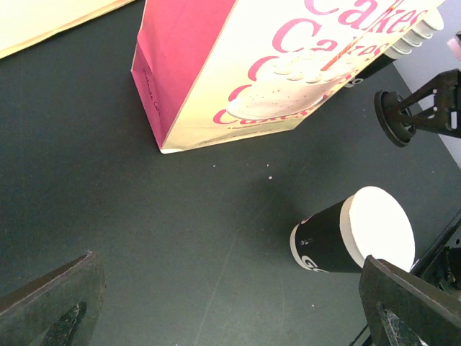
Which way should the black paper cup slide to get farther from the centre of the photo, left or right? right
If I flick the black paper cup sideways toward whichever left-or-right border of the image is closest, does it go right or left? right
